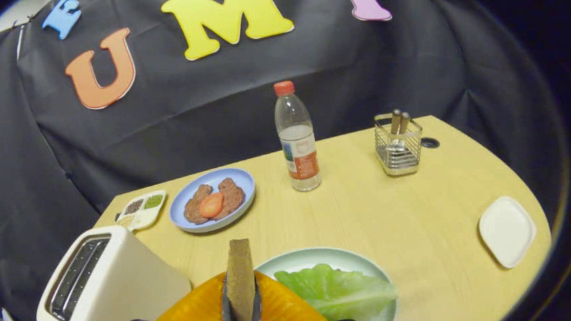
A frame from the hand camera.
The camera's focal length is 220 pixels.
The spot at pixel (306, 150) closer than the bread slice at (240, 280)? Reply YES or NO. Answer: NO
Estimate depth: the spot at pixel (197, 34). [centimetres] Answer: 53.7
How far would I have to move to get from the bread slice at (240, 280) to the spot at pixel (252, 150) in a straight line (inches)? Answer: 25.7
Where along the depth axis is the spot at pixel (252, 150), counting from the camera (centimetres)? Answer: 74.3
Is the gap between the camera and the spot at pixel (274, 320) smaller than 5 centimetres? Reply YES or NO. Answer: NO
